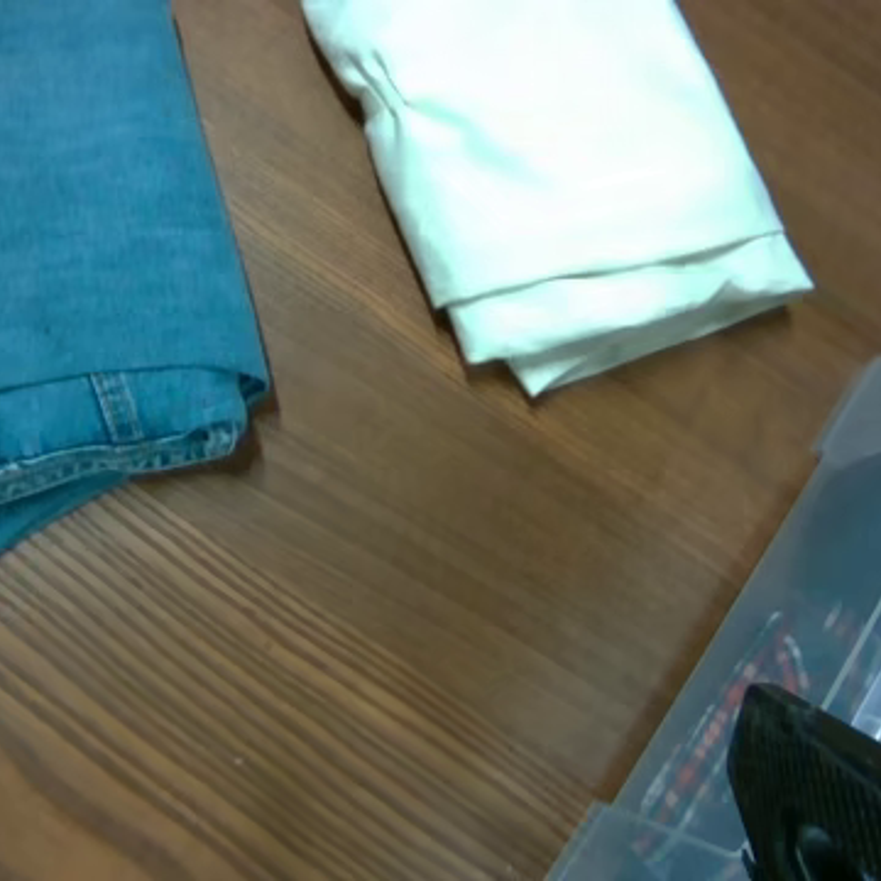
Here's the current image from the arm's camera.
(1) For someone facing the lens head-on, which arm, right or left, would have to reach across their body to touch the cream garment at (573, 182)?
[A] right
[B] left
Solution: A
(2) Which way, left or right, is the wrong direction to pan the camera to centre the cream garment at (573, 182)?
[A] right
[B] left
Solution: B
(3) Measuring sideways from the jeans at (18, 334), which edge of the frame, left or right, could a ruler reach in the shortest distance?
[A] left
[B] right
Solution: A
